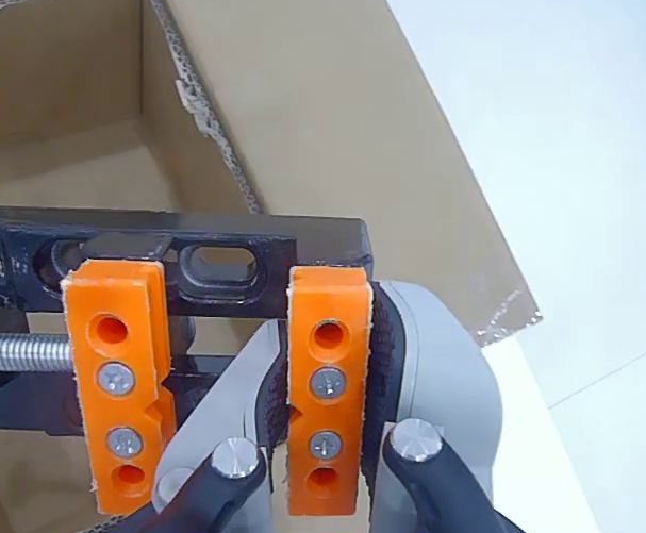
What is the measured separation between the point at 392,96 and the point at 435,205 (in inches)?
2.78

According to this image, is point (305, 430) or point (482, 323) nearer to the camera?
point (305, 430)

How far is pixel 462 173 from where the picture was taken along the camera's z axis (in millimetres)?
300

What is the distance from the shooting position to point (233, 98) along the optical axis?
31.2 cm

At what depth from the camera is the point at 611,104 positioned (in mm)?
1563

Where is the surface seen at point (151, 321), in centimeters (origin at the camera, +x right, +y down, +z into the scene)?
(-3.5, 1.2, 10.3)

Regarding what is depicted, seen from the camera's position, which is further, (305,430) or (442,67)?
(442,67)

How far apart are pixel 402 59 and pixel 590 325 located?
1.242 m

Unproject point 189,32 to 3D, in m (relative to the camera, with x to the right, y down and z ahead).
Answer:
(-0.082, -0.141, 0.317)

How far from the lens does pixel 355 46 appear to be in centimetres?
31.0

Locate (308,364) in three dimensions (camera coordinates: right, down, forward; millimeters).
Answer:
(-3, 21, 105)

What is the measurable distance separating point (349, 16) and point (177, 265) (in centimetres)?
25.2

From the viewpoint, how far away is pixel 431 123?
30.3cm

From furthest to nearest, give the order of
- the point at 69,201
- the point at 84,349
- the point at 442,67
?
the point at 442,67 → the point at 69,201 → the point at 84,349

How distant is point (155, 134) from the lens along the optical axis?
0.461 metres

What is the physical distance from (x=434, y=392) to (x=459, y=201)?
22.0 centimetres

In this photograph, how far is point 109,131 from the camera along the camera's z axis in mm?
456

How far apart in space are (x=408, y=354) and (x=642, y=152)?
5.857 ft

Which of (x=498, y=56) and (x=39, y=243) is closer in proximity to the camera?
(x=39, y=243)

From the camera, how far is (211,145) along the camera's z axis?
333mm

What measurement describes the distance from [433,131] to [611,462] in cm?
127.3

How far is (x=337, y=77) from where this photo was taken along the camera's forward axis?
0.309 m

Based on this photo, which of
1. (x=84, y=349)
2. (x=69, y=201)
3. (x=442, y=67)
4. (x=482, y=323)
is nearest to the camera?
(x=84, y=349)
